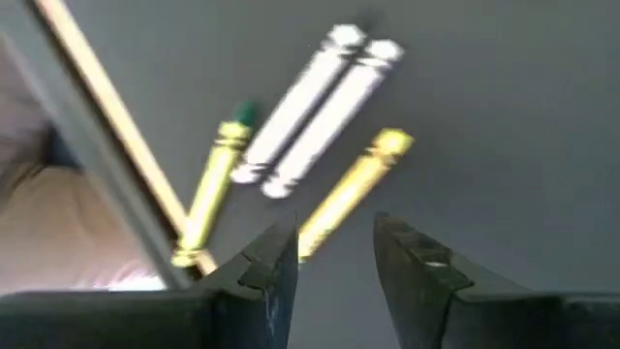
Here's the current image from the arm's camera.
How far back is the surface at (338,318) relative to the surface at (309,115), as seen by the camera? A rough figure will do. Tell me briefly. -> The surface at (338,318) is farther by 21 mm.
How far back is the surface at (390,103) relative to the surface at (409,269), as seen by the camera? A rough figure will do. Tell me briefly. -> The surface at (390,103) is farther by 55 mm.
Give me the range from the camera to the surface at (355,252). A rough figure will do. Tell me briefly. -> About 147 mm.
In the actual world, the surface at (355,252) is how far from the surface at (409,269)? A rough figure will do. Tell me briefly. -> Roughly 75 mm.
